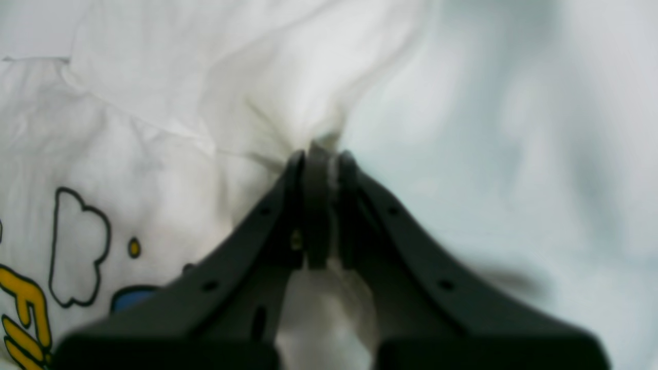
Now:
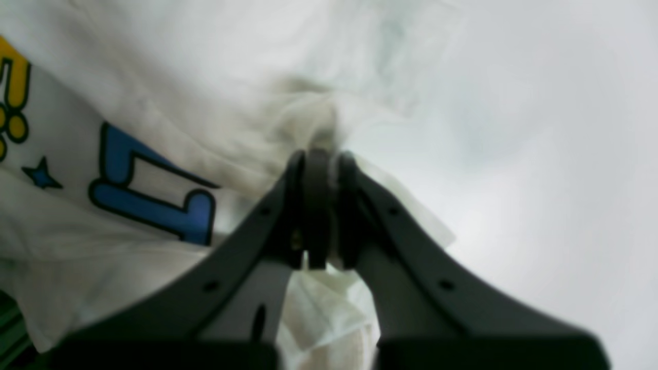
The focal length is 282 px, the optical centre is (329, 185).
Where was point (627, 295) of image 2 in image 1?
out of view
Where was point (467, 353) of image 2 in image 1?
on the gripper
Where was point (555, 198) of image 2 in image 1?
out of view
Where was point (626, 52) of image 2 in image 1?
out of view
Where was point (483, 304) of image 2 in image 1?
on the gripper
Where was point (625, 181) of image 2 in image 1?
out of view
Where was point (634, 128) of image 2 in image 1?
out of view
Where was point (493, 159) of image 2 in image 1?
out of view
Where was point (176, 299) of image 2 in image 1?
on the gripper
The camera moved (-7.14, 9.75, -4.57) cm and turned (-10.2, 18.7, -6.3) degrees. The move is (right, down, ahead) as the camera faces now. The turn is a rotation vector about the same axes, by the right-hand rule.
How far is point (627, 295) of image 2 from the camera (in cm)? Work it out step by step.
In image 1: out of view, so can't triangulate
Estimated depth: about 22.1 cm
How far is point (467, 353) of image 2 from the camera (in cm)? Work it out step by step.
In image 1: it moves with the camera, so can't triangulate
Estimated depth: about 3.8 cm
